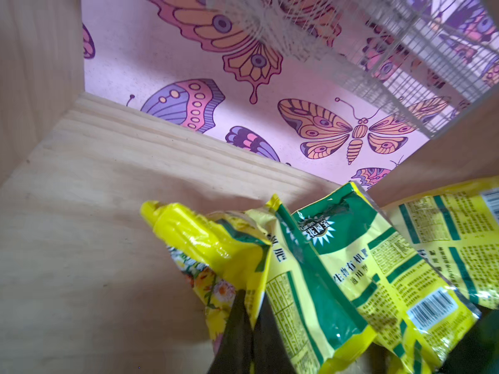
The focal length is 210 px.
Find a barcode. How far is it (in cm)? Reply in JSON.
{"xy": [434, 308], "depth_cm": 16.6}
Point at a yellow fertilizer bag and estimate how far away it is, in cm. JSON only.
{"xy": [479, 226], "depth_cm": 18.2}
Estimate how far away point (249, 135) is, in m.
0.402
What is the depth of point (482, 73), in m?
0.385
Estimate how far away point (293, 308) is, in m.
0.111
